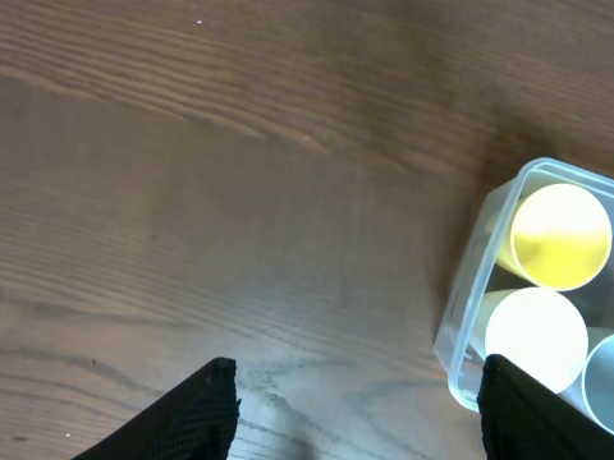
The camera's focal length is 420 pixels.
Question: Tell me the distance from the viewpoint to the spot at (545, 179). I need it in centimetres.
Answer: approximately 29.7 centimeters

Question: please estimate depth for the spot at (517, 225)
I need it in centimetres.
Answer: approximately 30.1 centimeters

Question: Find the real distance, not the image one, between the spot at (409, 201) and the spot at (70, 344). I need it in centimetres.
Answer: approximately 33.2 centimeters

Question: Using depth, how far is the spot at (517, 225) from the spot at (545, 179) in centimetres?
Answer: approximately 4.1 centimeters

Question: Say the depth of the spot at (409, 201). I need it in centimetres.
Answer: approximately 38.0 centimeters

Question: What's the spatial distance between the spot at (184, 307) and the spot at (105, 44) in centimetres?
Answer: approximately 25.5 centimeters

